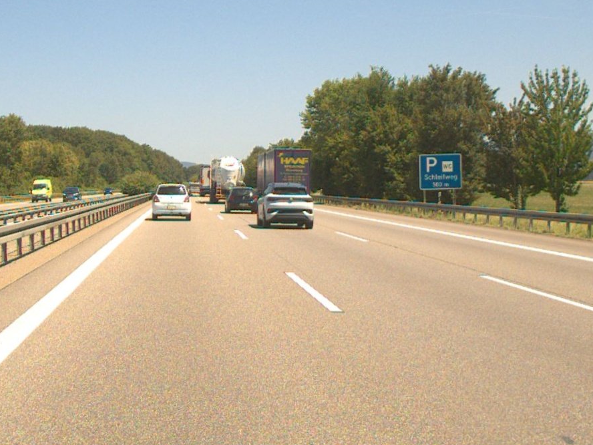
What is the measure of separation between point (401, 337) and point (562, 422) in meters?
4.16

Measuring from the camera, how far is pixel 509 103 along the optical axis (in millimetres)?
66653

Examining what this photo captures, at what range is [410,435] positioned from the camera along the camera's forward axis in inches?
270

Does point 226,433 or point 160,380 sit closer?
point 226,433

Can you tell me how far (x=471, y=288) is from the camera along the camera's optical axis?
17.1 m

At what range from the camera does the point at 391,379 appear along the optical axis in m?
8.81

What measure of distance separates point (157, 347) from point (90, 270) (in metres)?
8.97

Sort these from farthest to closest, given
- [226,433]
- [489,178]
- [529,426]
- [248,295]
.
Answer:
1. [489,178]
2. [248,295]
3. [529,426]
4. [226,433]

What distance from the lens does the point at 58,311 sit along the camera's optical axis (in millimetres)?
12912

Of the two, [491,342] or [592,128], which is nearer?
[491,342]

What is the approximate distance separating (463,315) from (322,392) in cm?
548

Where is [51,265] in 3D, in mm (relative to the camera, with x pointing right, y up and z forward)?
(-4546, -775, 19763)

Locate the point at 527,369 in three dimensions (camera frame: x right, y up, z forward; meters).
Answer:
(1.98, -1.20, 9.57)

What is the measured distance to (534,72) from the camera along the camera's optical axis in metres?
57.6

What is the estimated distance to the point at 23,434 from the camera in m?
6.57

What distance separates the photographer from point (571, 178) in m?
57.1

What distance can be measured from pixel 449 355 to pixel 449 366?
0.64 metres

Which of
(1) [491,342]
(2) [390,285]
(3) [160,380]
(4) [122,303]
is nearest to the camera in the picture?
(3) [160,380]

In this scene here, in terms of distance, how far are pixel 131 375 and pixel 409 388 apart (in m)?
2.22

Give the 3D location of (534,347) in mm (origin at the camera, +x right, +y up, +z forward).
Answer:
(2307, -1158, 10820)

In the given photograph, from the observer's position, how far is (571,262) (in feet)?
77.5

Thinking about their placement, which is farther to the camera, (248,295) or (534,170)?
(534,170)

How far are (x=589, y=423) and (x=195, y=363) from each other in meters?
3.37
